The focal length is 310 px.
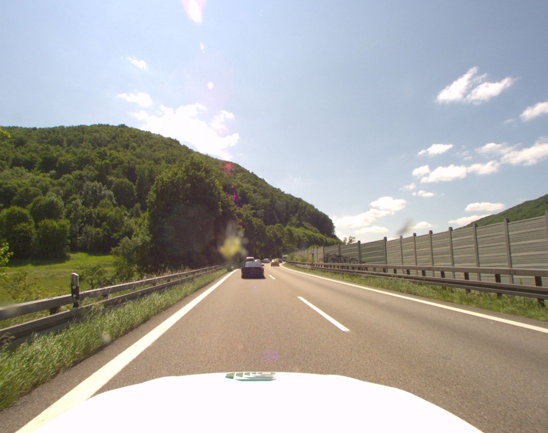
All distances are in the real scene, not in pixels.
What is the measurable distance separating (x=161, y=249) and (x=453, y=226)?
109ft

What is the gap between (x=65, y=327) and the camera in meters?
4.72

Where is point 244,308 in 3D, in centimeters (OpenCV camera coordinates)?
(-92, 277, 908)

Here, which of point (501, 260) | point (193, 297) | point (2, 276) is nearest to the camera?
point (2, 276)

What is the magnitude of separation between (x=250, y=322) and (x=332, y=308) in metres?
3.11

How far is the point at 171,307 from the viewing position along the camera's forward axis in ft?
30.6

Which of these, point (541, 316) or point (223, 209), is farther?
point (223, 209)

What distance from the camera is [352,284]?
59.2 feet

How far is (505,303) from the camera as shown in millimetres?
8956

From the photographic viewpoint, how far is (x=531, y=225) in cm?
1449

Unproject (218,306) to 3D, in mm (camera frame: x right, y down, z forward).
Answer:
(-1828, 2905, 9675)

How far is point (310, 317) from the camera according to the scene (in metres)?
7.79

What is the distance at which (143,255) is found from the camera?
38618 millimetres

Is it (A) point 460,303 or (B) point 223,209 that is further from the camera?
(B) point 223,209

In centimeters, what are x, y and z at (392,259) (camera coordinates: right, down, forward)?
(996, 368, 2698)

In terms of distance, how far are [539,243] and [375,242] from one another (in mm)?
15959

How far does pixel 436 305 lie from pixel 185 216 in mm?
35489

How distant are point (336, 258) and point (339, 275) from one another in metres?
12.1

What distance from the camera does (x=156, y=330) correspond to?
20.2 ft

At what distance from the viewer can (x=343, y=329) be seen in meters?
6.40

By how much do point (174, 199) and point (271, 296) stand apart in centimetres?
3227

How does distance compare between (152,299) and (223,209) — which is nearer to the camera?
(152,299)

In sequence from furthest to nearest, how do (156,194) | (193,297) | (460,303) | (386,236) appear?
1. (156,194)
2. (386,236)
3. (193,297)
4. (460,303)
